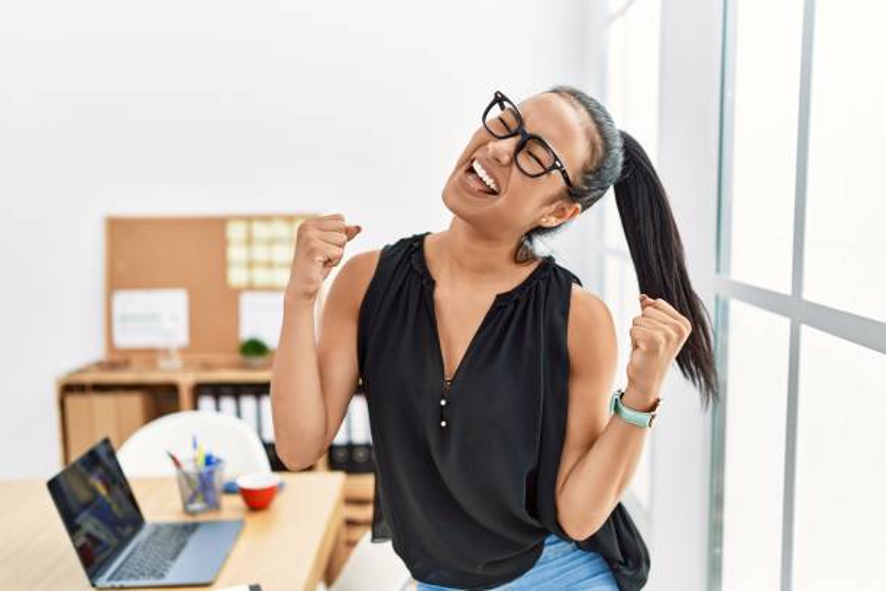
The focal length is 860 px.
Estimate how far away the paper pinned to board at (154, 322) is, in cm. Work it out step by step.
Opposite edges: (110, 319), (190, 319)
True size ≈ 31.6 cm
Size in pixels = 190 - 110 = 80 px
Distance = focal length · true size / size in pixels = 860 · 31.6 / 80 = 339.7 cm
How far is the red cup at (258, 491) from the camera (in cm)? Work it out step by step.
Opposite edges: (236, 483), (281, 483)
True size ≈ 9.7 cm
Size in pixels = 281 - 236 = 45 px
Distance = focal length · true size / size in pixels = 860 · 9.7 / 45 = 185.4 cm
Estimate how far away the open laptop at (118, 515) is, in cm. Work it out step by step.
Opposite edges: (47, 481), (213, 583)
True size ≈ 37.3 cm
Size in pixels = √((213 - 47)² + (583 - 481)²) = 195 px
Distance = focal length · true size / size in pixels = 860 · 37.3 / 195 = 164.5 cm
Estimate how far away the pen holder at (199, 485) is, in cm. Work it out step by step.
Opposite edges: (193, 465), (193, 514)
True size ≈ 10.8 cm
Size in pixels = 514 - 465 = 49 px
Distance = focal length · true size / size in pixels = 860 · 10.8 / 49 = 189.6 cm
